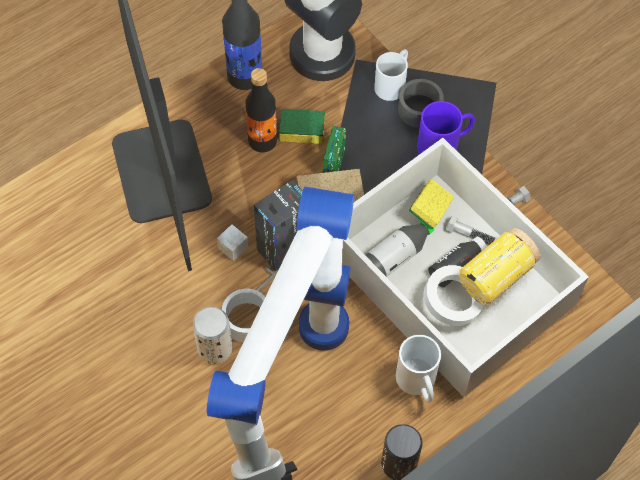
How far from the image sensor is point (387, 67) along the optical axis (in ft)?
8.72

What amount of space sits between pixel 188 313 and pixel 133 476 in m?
0.34

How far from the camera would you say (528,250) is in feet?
7.59

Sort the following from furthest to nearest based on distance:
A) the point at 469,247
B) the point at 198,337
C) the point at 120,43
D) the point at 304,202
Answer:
the point at 120,43 → the point at 469,247 → the point at 198,337 → the point at 304,202

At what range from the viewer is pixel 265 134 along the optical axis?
2.54 m

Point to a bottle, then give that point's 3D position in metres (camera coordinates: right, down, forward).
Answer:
(261, 114), at (-0.116, -0.248, 2.475)

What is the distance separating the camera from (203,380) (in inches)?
92.68

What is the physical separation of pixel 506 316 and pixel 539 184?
3.548 feet

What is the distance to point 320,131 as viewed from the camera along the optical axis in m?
2.58

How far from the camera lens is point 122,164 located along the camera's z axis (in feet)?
8.42

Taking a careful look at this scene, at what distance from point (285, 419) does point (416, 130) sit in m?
0.69

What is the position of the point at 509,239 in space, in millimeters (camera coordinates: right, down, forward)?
(351, -1, 2323)

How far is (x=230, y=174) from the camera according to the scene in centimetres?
257.0

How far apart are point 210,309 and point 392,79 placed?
65.2 cm

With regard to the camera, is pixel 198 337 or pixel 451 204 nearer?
pixel 198 337

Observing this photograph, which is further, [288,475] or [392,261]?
[392,261]

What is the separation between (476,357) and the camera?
237.7 centimetres

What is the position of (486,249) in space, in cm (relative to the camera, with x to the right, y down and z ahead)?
(31.0, 1.8, 233.2)
